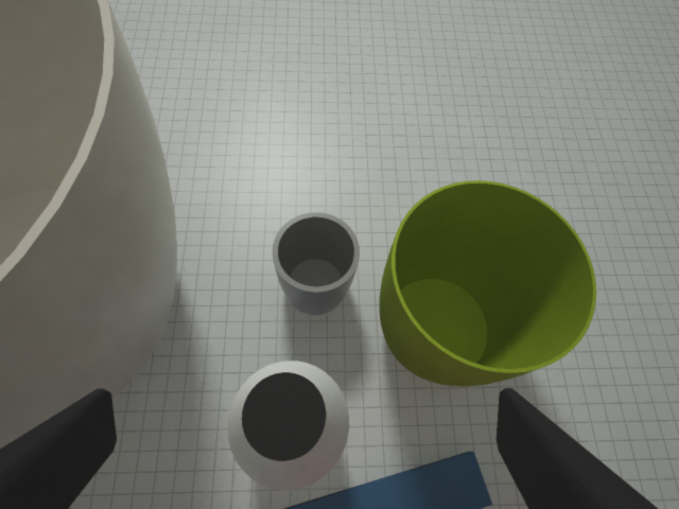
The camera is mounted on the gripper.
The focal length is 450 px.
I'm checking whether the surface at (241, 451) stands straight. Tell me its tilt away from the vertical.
About 29 degrees
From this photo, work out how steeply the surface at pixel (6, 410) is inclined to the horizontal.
About 86 degrees
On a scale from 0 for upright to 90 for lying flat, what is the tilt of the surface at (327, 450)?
About 29 degrees
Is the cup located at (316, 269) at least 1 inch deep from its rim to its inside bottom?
Yes
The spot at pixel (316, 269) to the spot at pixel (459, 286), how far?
About 4 inches
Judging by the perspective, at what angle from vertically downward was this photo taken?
About 24 degrees
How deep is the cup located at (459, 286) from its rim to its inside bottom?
About 4 inches
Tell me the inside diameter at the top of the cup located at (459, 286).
About 4 inches
